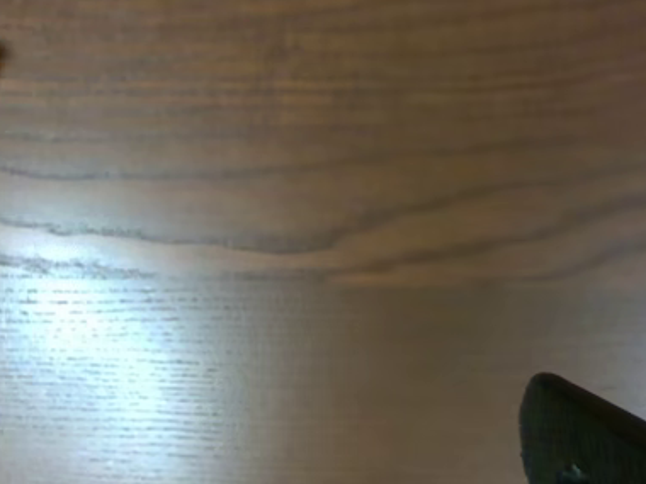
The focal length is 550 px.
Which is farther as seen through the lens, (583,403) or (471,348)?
(471,348)

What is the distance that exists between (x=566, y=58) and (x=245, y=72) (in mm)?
125

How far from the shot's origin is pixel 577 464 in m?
0.08

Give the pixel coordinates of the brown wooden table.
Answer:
[385,168]

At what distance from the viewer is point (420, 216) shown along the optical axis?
0.804 feet

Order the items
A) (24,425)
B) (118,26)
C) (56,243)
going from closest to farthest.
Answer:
(118,26), (56,243), (24,425)

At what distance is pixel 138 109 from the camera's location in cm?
21.6

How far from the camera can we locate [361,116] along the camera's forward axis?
22.6cm

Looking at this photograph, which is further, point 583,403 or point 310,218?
point 310,218

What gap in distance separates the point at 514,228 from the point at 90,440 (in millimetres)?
231

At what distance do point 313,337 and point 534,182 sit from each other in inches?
4.63

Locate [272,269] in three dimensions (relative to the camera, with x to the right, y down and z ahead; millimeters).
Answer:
(-23, 12, 248)

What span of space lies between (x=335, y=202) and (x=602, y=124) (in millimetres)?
111

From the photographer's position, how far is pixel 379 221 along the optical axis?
0.801 ft

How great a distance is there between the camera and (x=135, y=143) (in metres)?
0.22

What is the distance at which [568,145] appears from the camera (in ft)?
0.78

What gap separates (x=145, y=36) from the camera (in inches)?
8.08

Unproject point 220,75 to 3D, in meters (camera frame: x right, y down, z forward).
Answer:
(-0.041, -0.066, 0.214)
